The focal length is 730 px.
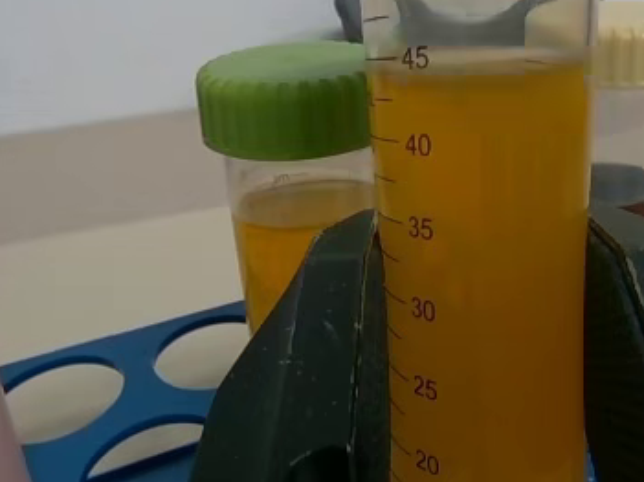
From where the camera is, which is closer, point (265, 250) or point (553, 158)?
point (553, 158)

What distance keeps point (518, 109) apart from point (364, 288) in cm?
2.5

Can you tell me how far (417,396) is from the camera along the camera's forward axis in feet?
0.29

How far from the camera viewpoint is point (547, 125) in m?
0.08

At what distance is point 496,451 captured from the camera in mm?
87

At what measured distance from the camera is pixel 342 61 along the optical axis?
0.13m

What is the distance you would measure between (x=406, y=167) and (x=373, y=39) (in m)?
0.02

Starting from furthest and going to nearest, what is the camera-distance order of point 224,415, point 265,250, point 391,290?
point 265,250, point 391,290, point 224,415

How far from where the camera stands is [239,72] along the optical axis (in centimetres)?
12.0

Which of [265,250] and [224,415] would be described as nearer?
[224,415]

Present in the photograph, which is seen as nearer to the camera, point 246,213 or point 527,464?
point 527,464

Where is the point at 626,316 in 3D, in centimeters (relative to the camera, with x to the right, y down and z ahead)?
(3.0, 0.8, 7.0)

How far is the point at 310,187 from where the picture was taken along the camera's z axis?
0.12 m

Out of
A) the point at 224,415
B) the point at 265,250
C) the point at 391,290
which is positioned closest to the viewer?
the point at 224,415

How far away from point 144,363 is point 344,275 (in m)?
0.12

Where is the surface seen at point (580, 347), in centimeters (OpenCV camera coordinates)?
(3.1, 1.3, 8.6)

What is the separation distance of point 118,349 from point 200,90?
0.09 metres

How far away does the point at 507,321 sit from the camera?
0.266ft

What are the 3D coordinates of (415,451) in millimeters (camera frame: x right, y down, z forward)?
(12, 26, 93)

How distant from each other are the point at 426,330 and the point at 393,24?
0.04 metres

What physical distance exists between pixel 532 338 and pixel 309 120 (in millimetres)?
47

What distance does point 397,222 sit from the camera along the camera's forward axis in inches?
3.44

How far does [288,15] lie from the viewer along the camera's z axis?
522 millimetres
